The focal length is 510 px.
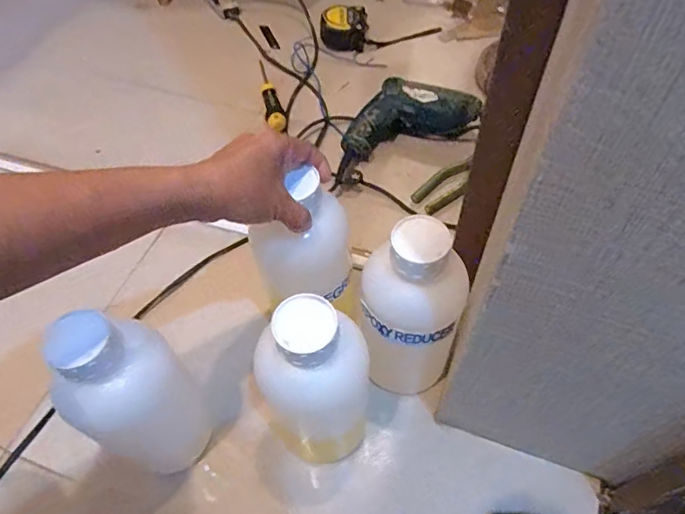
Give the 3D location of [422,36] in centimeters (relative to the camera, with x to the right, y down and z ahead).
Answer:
(15.8, -43.5, 101.1)

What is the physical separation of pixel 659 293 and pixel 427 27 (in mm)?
886

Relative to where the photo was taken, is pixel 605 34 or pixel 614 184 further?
pixel 614 184

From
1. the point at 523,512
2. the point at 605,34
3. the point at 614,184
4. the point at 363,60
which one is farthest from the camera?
the point at 363,60

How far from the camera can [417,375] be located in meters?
0.56

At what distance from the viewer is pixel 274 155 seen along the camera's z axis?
384 mm

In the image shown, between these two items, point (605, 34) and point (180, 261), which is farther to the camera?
point (180, 261)

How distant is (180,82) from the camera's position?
0.98 meters

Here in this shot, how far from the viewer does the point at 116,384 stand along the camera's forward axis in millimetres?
392

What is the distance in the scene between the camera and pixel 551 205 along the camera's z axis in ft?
0.82

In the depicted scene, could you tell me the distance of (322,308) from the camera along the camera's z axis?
1.224 ft

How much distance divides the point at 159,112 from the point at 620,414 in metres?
0.88

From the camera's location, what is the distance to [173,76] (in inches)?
38.75

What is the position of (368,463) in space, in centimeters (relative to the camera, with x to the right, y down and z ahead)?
(2.6, 21.1, 52.4)

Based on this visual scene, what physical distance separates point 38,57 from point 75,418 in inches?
34.26

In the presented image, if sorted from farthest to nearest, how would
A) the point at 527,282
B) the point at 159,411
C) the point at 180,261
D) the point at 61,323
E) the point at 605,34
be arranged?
1. the point at 180,261
2. the point at 159,411
3. the point at 61,323
4. the point at 527,282
5. the point at 605,34

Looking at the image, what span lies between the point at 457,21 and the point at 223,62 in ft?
1.55

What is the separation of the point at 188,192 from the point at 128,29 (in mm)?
899

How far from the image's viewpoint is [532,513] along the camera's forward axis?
0.48 meters

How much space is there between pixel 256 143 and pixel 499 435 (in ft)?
1.23

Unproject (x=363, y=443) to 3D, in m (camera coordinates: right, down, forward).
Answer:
(0.022, 0.194, 0.534)

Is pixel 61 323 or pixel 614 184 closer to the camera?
pixel 614 184

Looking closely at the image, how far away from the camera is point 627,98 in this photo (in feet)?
0.64
